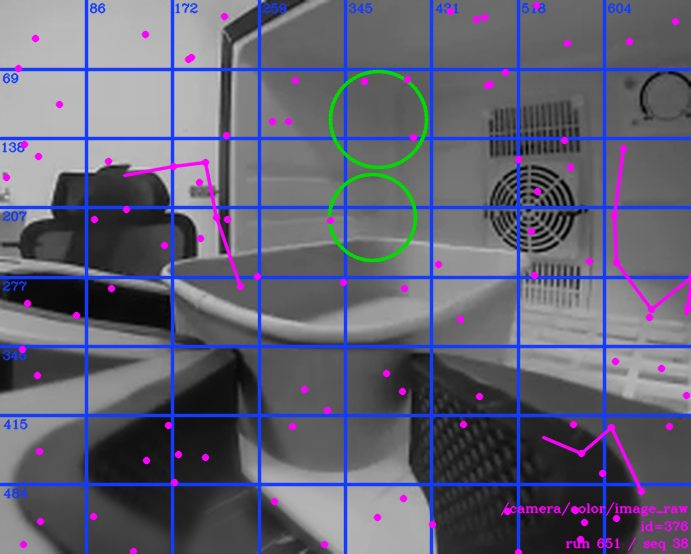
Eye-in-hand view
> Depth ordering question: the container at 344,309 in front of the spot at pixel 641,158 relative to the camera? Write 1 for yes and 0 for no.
1
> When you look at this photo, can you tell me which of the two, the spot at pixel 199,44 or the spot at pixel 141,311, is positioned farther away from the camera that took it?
spot at pixel 199,44
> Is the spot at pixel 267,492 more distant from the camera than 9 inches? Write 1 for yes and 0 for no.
1
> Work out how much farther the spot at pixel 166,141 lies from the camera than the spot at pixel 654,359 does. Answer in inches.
77.3
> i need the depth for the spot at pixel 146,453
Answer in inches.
2.5
